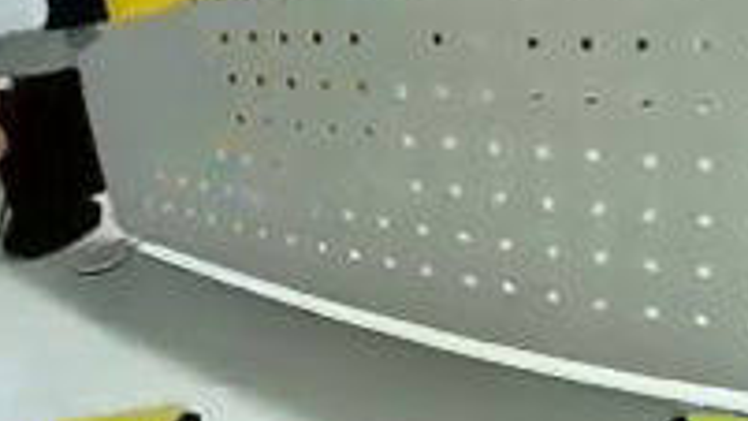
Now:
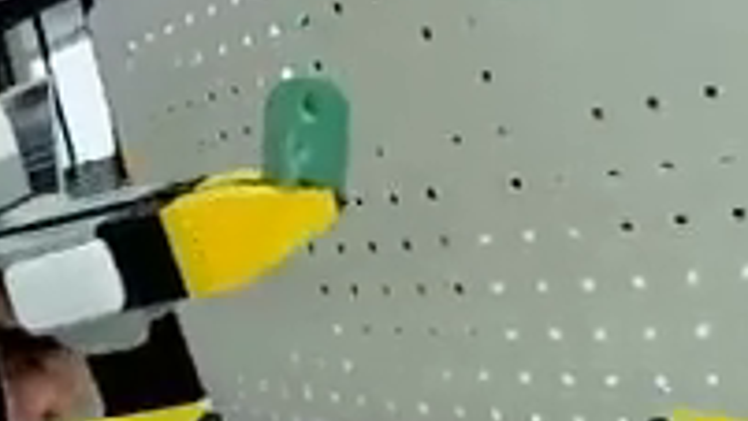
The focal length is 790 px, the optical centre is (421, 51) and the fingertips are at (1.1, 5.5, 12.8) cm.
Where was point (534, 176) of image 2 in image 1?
out of view
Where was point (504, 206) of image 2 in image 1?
[417, 8]
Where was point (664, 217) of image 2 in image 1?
[571, 38]
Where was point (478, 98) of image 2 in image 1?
out of view
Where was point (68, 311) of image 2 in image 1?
out of view
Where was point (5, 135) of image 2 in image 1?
out of view
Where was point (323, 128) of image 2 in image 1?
out of view
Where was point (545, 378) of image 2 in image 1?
[435, 188]
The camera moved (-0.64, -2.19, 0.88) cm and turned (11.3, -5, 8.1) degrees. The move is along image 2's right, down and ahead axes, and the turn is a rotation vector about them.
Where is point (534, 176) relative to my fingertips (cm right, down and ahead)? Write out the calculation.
Same point in image 1: out of view, so can't triangulate
Depth by eye ≈ 35.2 cm
Right of the camera = (x - centre x) · depth / focal length = (534 - 421) · 35.2 / 790 = 5.0 cm
Down from the camera = (y - centre y) · depth / focal length = (176 - 51) · 35.2 / 790 = 5.6 cm
From the fingertips = (right, down, depth) - fingertips = (5.0, 5.6, 35.2) - (1.1, 5.5, 12.8) = (3.9, 0.1, 22.4) cm
Between the fingers? no
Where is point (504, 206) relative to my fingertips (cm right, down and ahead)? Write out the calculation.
Same point in image 1: (417, 8)
Lens distortion: too large to triangulate
Depth by eye ≈ 36.5 cm
Right of the camera ≈ 3.9 cm
Down from the camera ≈ 7.3 cm
From the fingertips = (right, down, depth) - fingertips = (3.9, 7.3, 36.5) - (1.1, 5.5, 12.8) = (2.8, 1.8, 23.7) cm
Between the fingers? no
